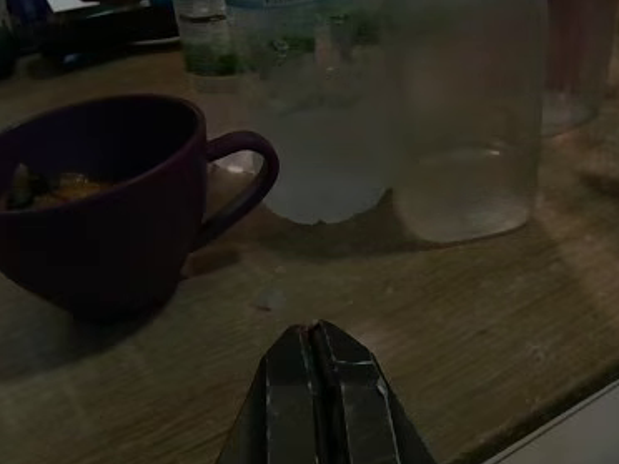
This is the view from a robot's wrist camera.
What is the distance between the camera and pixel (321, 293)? 9.5in.
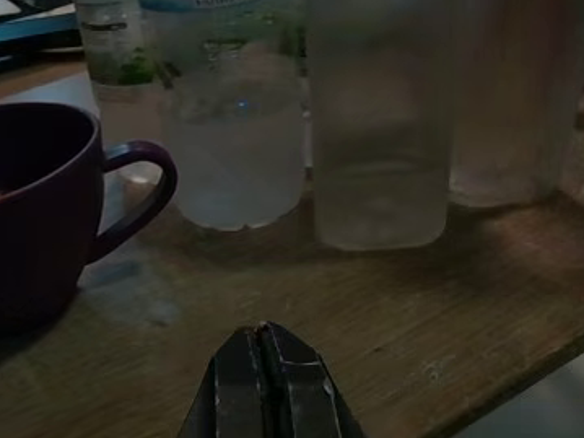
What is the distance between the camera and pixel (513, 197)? 11.2in.
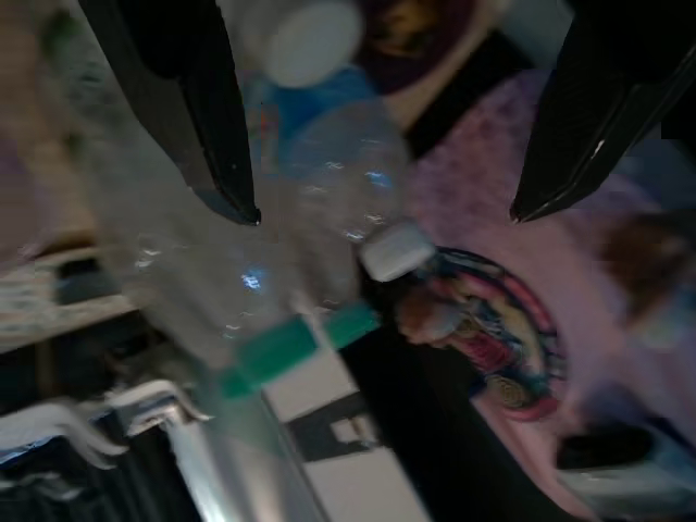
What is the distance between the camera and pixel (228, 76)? 3.2in.
